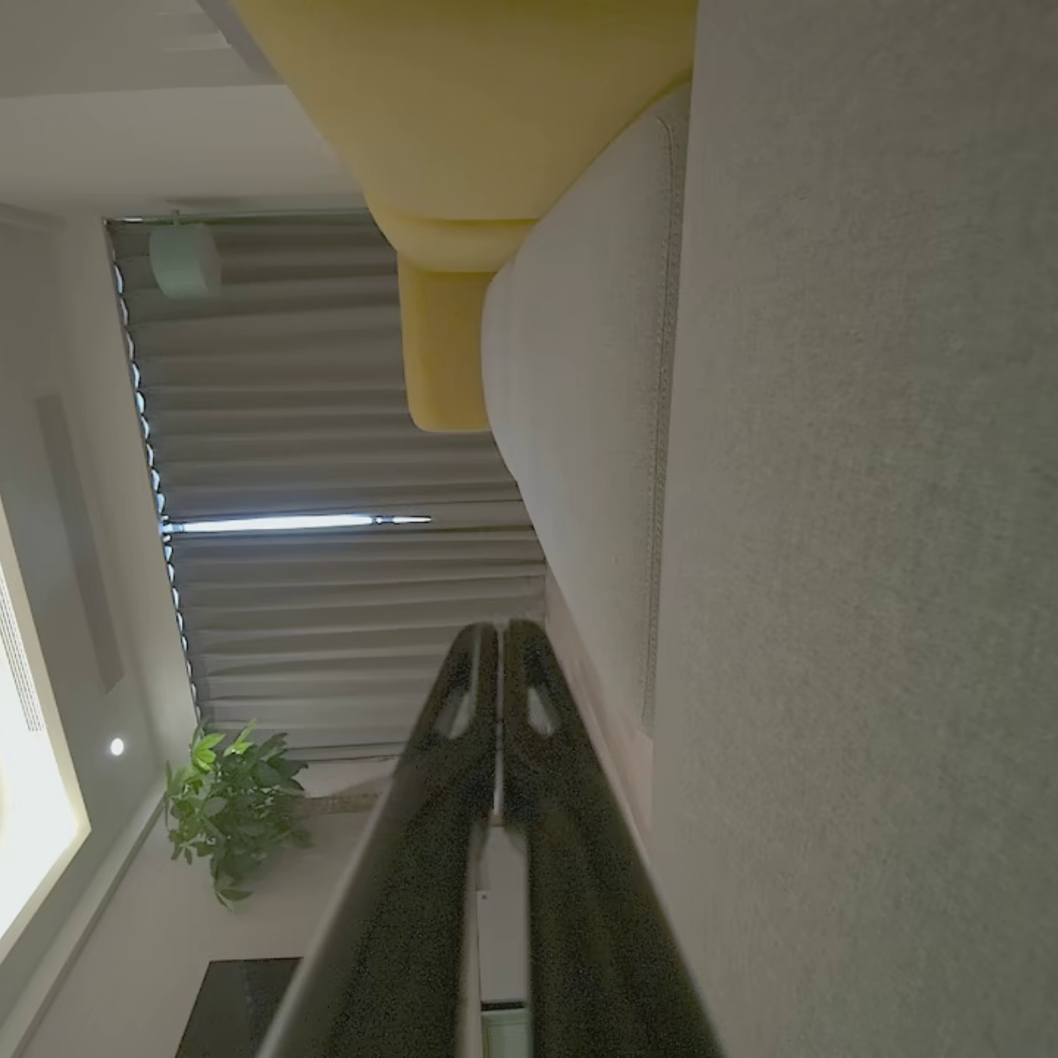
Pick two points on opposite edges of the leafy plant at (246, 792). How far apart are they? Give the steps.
Physical span ≈ 70.7 cm
Edges: (172, 856), (288, 757)
Span in pixels = sqrt((288 - 172)^2 + (856 - 757)^2) = 153 px
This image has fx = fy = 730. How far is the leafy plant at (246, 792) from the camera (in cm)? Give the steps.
Depth = focal length * physical span / span in pixels = 730 * 70.7 / 153 = 337.3 cm
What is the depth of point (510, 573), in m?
3.93
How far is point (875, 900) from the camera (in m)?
0.20
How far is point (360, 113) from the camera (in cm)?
70.3
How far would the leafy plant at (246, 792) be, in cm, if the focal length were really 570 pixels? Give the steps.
Depth = focal length * physical span / span in pixels = 570 * 70.7 / 153 = 263.4 cm
